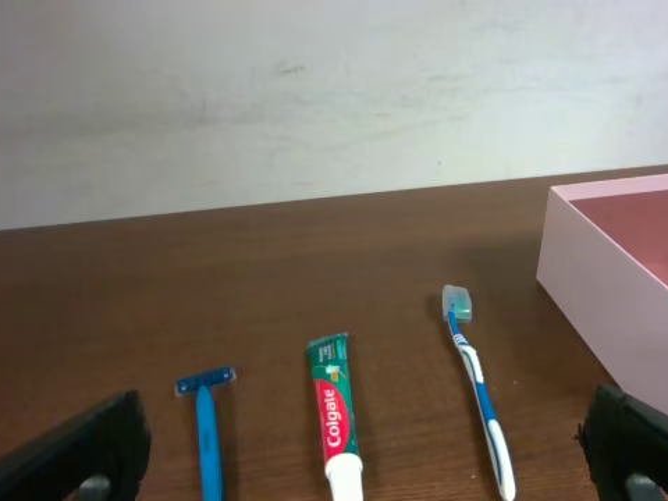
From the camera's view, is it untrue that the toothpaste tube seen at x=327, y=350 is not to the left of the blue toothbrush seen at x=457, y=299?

yes

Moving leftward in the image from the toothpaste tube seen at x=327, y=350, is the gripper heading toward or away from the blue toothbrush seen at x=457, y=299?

away from

